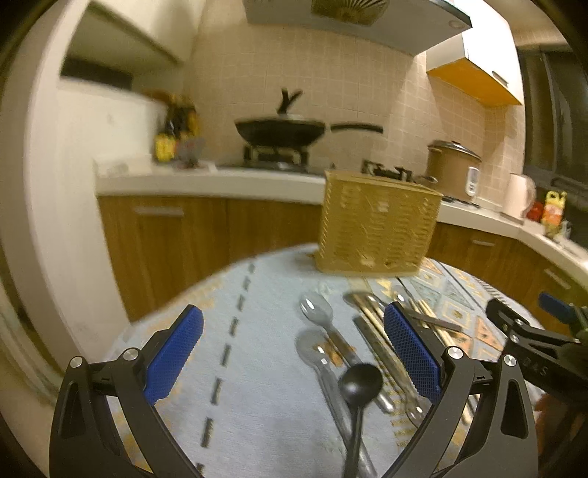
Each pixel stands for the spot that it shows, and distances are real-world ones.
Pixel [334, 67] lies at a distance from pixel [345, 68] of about 55 mm.
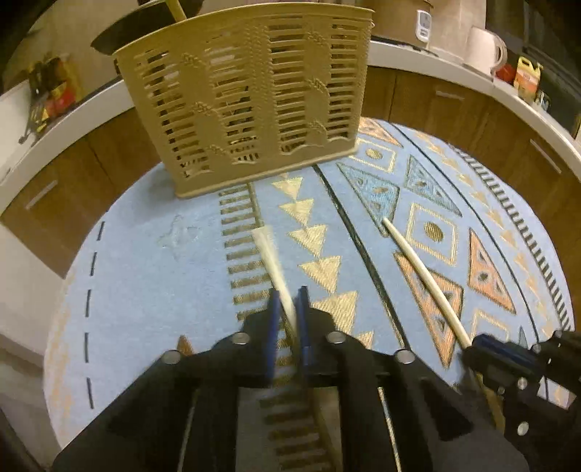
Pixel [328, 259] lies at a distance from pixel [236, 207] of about 84 mm.
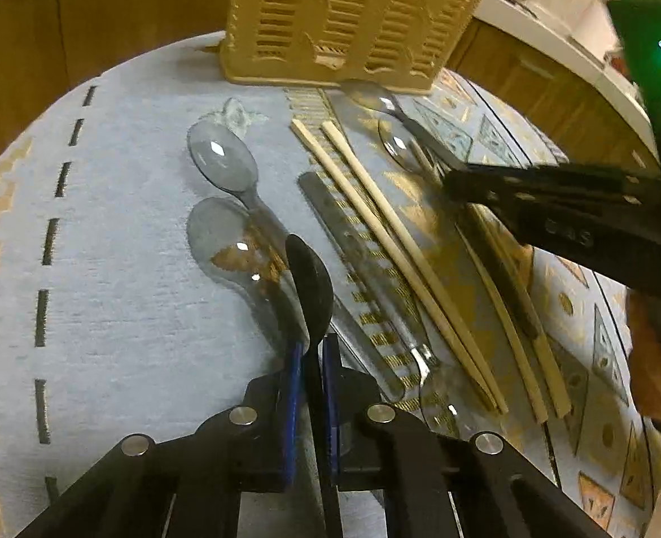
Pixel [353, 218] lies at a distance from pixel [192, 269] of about 86 mm.
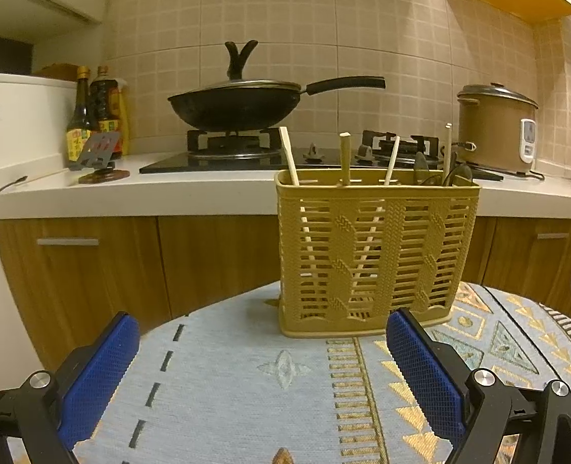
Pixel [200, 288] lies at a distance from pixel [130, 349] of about 403 mm.
